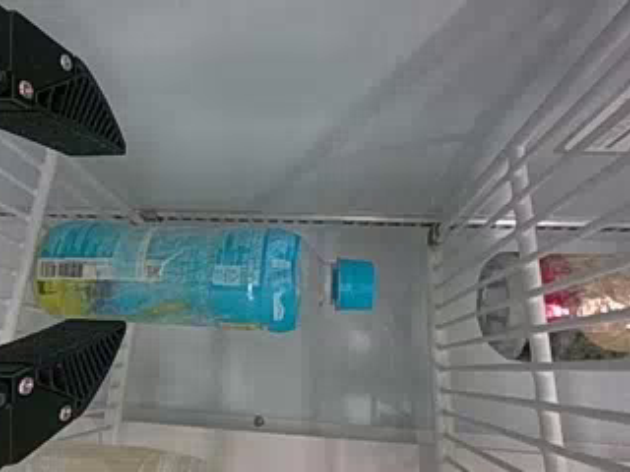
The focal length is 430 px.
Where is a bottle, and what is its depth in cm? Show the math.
Pixel: (140, 274)
Edges: (36, 270), (373, 284)
Apparent span = √((373 − 36)² + (284 − 270)²) = 337 px
Actual span ≈ 19.8 cm
Distance from the camera = focal length × actual span ÷ apparent span = 430 × 19.8 ÷ 337 = 25.3 cm
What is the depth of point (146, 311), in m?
0.253
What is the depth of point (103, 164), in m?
0.315
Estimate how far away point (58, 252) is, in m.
0.254
